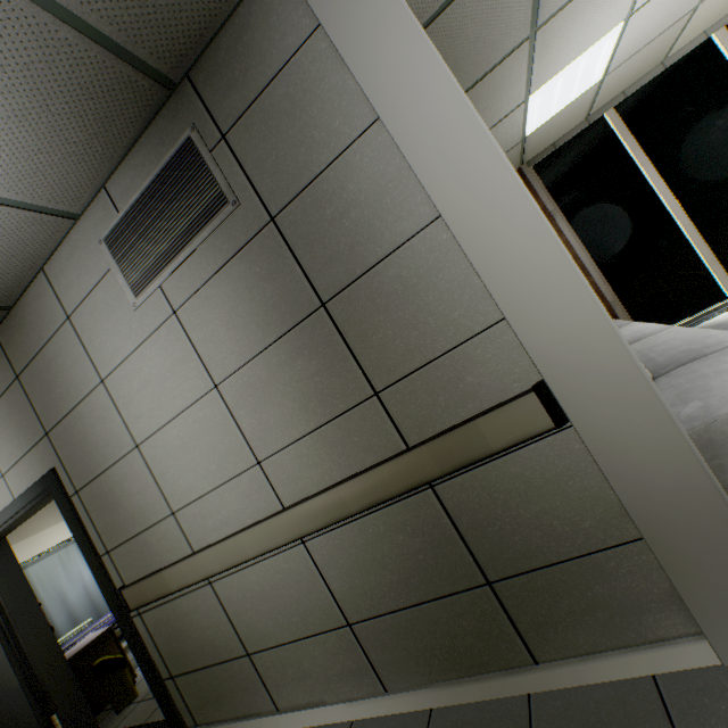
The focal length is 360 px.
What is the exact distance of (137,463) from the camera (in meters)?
2.37

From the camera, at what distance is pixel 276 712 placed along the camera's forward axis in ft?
7.25

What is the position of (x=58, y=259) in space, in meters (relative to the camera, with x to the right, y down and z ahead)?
(-1.99, -0.68, 2.37)

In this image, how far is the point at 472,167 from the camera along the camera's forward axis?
1378 mm

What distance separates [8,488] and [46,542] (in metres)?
8.37

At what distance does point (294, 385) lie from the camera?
1.84m

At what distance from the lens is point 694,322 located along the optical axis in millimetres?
5082

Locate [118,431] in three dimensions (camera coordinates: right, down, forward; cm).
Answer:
(-161, 44, 239)

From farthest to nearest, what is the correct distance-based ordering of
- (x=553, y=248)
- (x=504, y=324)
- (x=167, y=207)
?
(x=167, y=207)
(x=504, y=324)
(x=553, y=248)

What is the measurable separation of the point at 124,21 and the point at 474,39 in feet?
7.61

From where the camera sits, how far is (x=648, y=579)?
4.54 ft

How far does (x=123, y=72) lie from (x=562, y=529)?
9.00 feet

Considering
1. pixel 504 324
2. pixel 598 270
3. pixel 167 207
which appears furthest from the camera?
pixel 598 270

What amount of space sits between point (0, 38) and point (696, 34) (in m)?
7.21

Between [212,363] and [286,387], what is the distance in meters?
0.49

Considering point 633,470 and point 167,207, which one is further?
point 167,207

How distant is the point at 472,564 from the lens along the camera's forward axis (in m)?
1.63

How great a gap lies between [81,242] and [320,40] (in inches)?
72.3

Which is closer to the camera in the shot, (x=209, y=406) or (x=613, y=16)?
(x=209, y=406)

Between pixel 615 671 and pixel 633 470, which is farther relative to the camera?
pixel 615 671

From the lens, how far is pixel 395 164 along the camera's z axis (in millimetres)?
1509

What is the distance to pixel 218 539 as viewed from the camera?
2.19m

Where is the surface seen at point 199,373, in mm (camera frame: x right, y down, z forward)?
(-931, 55, 2062)
